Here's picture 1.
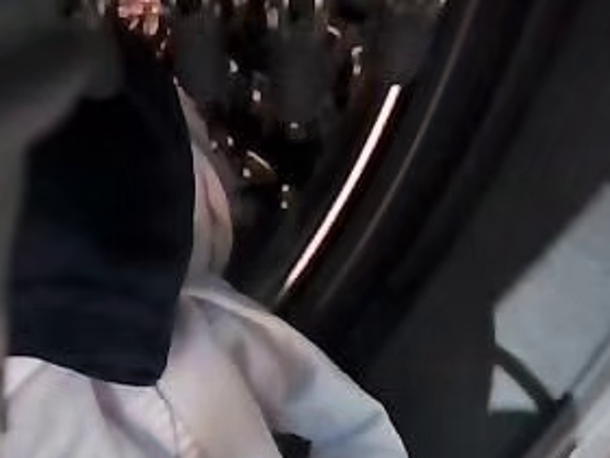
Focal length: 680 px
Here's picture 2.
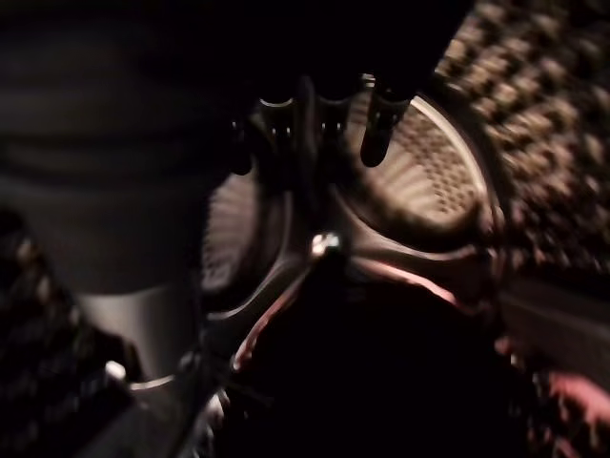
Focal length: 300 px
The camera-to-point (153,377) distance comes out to 10.1 centimetres.
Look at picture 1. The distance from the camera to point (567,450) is 19.8 centimetres.
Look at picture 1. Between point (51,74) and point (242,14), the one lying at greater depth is point (242,14).
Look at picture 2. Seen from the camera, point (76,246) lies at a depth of 7.2 centimetres.
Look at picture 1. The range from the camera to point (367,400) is 20.8 centimetres.
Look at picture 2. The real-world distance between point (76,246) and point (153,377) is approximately 5.3 centimetres.
